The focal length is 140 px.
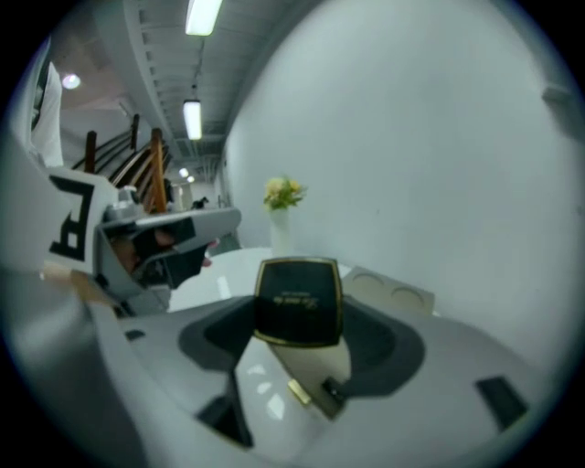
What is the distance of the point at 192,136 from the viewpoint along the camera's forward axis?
193.7cm

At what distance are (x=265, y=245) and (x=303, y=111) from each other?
1131 millimetres

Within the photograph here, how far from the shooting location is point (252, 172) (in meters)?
1.277

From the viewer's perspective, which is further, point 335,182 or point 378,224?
point 335,182

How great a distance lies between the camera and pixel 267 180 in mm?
1021

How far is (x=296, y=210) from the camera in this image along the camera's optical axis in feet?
2.473

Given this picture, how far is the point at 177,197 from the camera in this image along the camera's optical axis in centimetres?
415.2

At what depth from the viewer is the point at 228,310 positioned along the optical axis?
0.064 metres

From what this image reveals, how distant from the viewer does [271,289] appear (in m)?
0.095

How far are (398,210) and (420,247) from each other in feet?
0.381

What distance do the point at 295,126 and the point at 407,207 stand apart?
0.637m

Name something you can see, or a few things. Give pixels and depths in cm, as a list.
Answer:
- box (390, 290): 29.9 cm
- black makeup compact (296, 303): 8.9 cm

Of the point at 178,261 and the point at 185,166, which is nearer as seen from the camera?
the point at 178,261

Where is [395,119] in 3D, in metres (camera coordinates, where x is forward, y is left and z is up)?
(0.261, -0.268, 0.304)

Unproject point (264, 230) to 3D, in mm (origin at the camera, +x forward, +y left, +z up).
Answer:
(1290, 304, 4)

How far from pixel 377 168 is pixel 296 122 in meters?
0.503

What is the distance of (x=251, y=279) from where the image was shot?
457 millimetres
